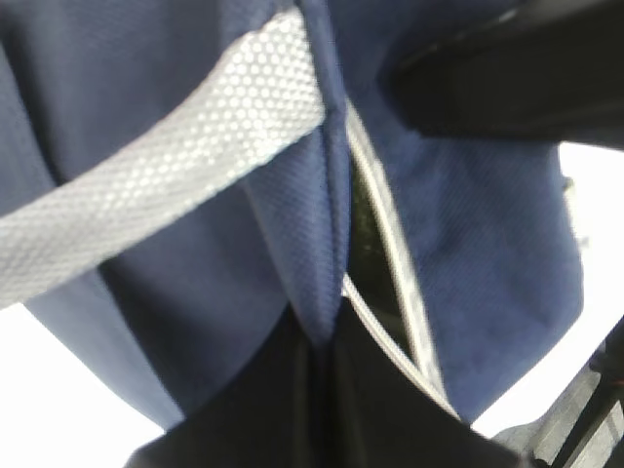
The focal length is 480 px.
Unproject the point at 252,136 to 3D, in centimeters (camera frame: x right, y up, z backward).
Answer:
(-1.2, 1.6, -9.3)

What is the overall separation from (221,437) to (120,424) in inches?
10.15

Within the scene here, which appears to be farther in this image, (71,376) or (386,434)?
(71,376)

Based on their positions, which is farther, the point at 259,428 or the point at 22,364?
the point at 22,364

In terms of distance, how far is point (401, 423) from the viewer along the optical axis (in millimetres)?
66

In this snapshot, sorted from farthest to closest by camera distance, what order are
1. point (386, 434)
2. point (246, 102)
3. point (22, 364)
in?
point (22, 364) → point (246, 102) → point (386, 434)

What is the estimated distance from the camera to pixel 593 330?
0.442 metres

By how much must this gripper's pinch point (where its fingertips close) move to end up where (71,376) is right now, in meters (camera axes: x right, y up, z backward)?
(-0.137, -0.054, -0.151)

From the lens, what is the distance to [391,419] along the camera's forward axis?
6.8cm

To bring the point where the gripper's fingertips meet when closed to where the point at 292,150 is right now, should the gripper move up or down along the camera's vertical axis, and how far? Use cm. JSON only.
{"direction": "up", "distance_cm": 4.9}

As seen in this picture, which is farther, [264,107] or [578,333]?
[578,333]

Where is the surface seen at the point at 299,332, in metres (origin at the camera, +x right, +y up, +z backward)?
(-0.002, -0.023, -0.096)

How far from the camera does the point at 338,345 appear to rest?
0.093m

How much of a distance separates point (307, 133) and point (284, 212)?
0.016m

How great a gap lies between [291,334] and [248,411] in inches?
1.09

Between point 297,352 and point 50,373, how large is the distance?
236 millimetres

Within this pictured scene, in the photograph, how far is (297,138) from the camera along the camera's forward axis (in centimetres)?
9.5

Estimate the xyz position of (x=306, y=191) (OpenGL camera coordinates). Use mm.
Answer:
(-1, 5, -95)

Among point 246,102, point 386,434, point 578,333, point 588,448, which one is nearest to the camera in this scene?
point 386,434

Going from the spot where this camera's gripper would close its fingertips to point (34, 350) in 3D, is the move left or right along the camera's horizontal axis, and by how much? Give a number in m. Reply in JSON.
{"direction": "left", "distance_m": 0.154}

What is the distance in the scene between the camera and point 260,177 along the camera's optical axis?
97 mm

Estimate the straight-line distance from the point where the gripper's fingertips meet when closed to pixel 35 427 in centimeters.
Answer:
22.2

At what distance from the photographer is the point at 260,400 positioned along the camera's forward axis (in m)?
0.072

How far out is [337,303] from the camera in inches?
4.00

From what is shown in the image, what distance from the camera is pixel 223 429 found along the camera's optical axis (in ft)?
0.205

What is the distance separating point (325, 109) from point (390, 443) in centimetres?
6.1

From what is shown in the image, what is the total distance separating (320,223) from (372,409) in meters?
0.038
